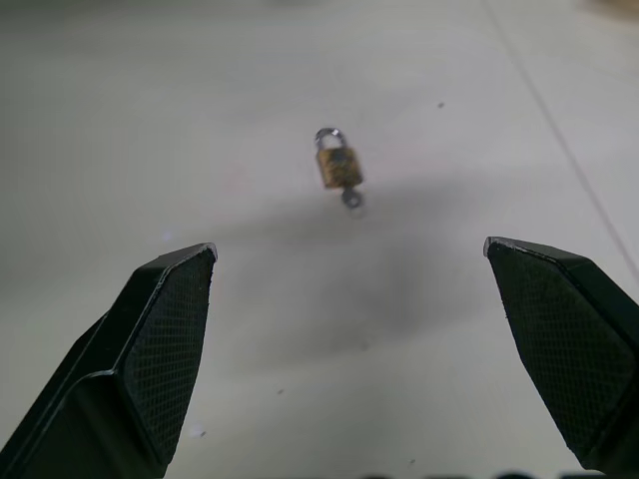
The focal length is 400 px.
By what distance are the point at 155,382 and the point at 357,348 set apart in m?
0.126

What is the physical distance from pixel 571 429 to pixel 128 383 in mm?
75

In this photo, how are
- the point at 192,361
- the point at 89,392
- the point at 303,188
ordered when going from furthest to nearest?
the point at 303,188 → the point at 192,361 → the point at 89,392

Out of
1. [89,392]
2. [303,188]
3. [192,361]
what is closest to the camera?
[89,392]

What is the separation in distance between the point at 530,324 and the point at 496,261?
20 mm

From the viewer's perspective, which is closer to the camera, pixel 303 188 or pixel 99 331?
pixel 99 331

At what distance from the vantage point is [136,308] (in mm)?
65

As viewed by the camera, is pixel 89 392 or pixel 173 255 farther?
pixel 173 255

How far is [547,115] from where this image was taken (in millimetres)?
307

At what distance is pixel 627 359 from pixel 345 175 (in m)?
0.199

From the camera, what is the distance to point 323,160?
250mm

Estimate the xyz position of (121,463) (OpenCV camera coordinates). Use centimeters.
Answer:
(-3.0, 3.5, 6.1)

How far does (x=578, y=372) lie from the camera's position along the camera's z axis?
6.8 centimetres

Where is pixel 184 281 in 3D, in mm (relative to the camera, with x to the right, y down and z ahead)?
(-26, 9, 80)

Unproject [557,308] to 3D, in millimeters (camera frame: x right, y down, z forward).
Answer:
(46, 13, 73)

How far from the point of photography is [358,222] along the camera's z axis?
0.232 meters

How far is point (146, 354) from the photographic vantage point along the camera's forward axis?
6.3cm

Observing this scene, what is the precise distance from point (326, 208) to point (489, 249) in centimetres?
13.9

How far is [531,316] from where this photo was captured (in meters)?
0.081

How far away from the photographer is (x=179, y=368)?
0.075m

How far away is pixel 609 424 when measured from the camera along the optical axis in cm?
6.1
